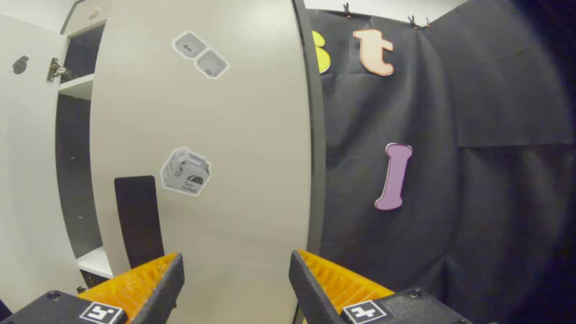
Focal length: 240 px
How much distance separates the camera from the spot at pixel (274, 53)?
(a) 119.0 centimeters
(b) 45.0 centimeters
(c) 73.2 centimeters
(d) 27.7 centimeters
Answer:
d
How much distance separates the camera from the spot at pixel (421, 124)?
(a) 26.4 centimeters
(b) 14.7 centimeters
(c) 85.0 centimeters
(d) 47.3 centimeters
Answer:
c
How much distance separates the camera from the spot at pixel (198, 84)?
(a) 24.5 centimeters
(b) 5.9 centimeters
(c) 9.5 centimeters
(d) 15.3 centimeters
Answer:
a
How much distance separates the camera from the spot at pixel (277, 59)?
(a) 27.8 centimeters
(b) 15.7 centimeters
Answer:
a
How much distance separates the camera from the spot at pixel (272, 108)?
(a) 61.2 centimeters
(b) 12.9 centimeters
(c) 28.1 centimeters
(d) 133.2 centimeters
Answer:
c
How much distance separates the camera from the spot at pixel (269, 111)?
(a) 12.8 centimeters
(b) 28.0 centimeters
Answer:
b
